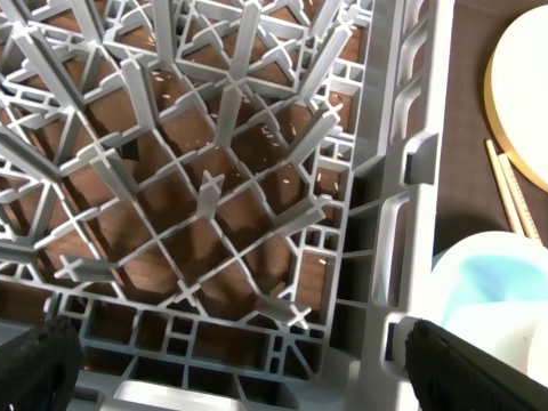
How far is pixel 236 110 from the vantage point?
9.30 inches

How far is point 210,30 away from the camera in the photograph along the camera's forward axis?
0.890 ft

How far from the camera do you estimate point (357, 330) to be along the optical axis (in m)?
0.227

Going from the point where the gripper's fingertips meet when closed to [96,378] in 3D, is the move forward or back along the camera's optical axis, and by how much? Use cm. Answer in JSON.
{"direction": "forward", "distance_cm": 8.0}

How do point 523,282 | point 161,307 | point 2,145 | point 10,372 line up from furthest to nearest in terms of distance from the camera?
point 523,282
point 161,307
point 2,145
point 10,372

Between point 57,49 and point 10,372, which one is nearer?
point 10,372

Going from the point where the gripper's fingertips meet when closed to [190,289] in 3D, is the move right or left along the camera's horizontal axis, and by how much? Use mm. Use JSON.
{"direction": "left", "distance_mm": 46}

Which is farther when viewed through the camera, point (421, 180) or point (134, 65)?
point (421, 180)

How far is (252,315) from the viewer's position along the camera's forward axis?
24.3cm

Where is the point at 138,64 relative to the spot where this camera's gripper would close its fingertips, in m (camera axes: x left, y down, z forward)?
(0.059, -0.105, 0.086)

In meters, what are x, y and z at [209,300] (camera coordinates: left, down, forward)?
(0.045, 0.065, 0.250)

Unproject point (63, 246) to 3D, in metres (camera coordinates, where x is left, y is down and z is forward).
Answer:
(0.141, 0.027, 0.236)

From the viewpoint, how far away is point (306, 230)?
266mm

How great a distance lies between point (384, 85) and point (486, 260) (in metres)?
0.135

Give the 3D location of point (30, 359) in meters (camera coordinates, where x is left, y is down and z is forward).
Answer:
(0.051, 0.032, 0.072)

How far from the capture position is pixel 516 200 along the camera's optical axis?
1.026 feet

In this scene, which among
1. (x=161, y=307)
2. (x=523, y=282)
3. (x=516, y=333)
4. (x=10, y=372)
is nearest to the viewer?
(x=10, y=372)

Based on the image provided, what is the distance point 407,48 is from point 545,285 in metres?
0.182

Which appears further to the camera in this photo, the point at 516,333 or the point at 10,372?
the point at 516,333

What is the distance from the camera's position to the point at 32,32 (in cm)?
17.4

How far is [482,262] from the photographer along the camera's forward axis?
25.2 centimetres

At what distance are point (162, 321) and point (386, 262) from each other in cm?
14.5

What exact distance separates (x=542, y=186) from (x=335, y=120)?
0.720ft

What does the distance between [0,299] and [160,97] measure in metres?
0.175

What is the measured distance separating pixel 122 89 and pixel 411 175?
206mm

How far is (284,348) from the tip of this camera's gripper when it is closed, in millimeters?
163

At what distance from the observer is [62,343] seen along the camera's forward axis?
86mm
